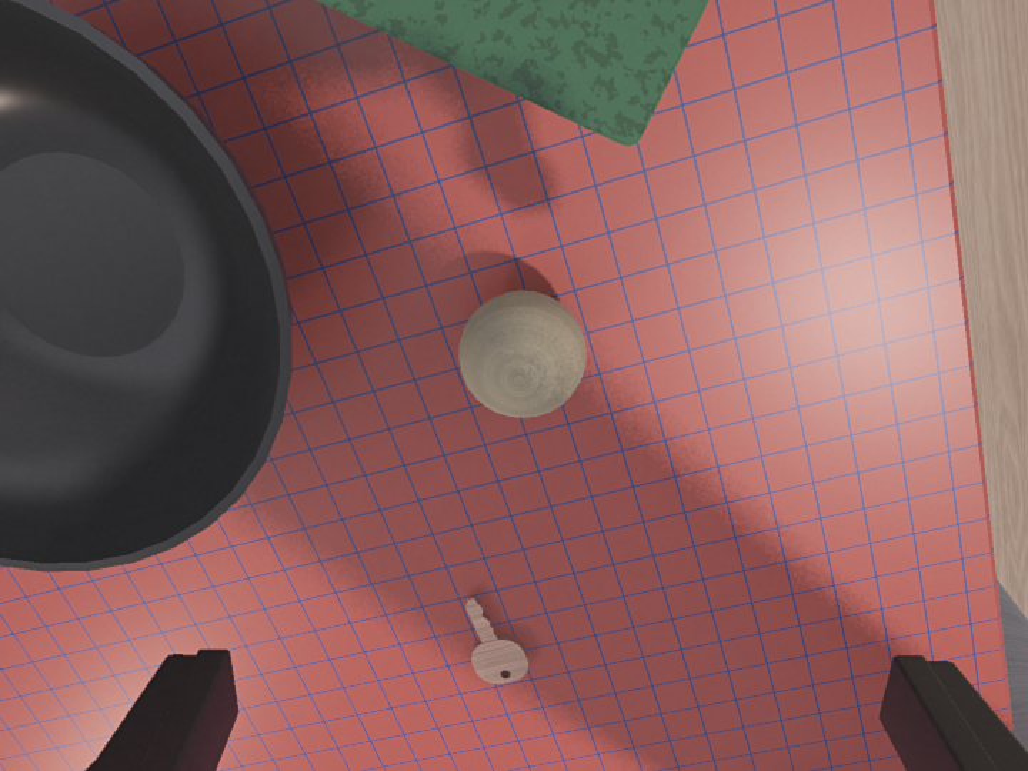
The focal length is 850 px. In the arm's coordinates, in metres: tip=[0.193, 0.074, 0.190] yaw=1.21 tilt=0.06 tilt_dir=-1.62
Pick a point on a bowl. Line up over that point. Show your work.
Bowl: at (124, 306)
Spot straight below the gripper: (562, 388)
Error right in the picture ≈ -0.135 m
Error up in the picture ≈ 0.010 m
Picture right, in the arm's axes = (cos(yaw), sin(yaw)) = (cos(1.21), sin(1.21)) = (0.353, 0.936)
Picture up, in the arm's axes = (-sin(yaw), cos(yaw)) = (-0.936, 0.353)
Move = error right × picture right + error up × picture up = -0.135 × (0.353, 0.936) + 0.010 × (-0.936, 0.353) = (-0.057, -0.123) m
Target = tip + move = (0.193, 0.074) + (-0.057, -0.123) = (0.136, -0.049) m
Length of the move = √((-0.057)² + (-0.123)²) = 0.136 m
Lined up before moving (within 0.02 m)? 0.136 ≥ 0.02, so no
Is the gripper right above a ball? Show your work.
Ball: at (523, 354)
Spot straight below the gripper: (562, 388)
Error right in the picture ≈ -0.011 m
Error up in the picture ≈ 0.011 m
Picture right, in the arm's axes = (cos(yaw), sin(yaw)) = (cos(1.21), sin(1.21)) = (0.353, 0.936)
Picture up, in the arm's axes = (-sin(yaw), cos(yaw)) = (-0.936, 0.353)
Move = error right × picture right + error up × picture up = -0.011 × (0.353, 0.936) + 0.011 × (-0.936, 0.353) = (-0.014, -0.006) m
Target = tip + move = (0.193, 0.074) + (-0.014, -0.006) = (0.179, 0.068) m
Length of the move = √((-0.014)² + (-0.006)²) = 0.015 m
Lined up (within 0.02 m)? 0.015 < 0.02, so yes
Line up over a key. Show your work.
Key: at (494, 648)
Spot straight below the gripper: (562, 388)
Error right in the picture ≈ -0.021 m
Error up in the picture ≈ -0.118 m
Picture right, in the arm's axes = (cos(yaw), sin(yaw)) = (cos(1.21), sin(1.21)) = (0.353, 0.936)
Picture up, in the arm's axes = (-sin(yaw), cos(yaw)) = (-0.936, 0.353)
Move = error right × picture right + error up × picture up = -0.021 × (0.353, 0.936) + (-0.118) × (-0.936, 0.353) = (0.103, -0.061) m
Target = tip + move = (0.193, 0.074) + (0.103, -0.061) = (0.296, 0.013) m
Length of the move = √(0.103² + (-0.061)²) = 0.120 m
Lined up before moving (within 0.02 m)? 0.120 ≥ 0.02, so no
